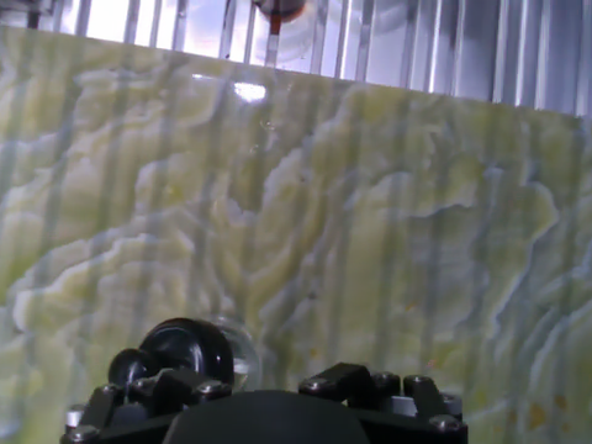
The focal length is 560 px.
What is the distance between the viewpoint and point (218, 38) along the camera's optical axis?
1.560ft

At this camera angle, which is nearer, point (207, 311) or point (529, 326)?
point (207, 311)

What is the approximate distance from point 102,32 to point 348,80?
21.2 cm

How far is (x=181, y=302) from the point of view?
0.453 metres

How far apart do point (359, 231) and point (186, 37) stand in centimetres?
22.1

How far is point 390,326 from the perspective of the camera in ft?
1.555

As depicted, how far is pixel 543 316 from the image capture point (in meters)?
0.492

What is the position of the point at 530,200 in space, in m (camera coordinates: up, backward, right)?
(0.019, -0.497, 0.205)

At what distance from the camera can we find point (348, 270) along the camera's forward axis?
1.552 feet

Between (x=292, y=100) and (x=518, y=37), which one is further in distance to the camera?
(x=518, y=37)

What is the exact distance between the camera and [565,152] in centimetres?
50.5

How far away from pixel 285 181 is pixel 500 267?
0.199 m

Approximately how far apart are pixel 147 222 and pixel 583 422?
1.337 feet

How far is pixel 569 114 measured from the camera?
509 millimetres

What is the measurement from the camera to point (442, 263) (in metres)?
0.483

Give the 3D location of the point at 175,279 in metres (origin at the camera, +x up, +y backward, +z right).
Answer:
(-0.047, -0.454, -0.099)

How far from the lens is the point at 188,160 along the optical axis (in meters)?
0.463

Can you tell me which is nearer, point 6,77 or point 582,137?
point 6,77

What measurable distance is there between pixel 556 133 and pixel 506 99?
0.178 feet

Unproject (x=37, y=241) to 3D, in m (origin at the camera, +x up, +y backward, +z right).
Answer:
(-0.015, -0.443, -0.208)

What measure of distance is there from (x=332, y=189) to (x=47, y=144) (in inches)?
9.39
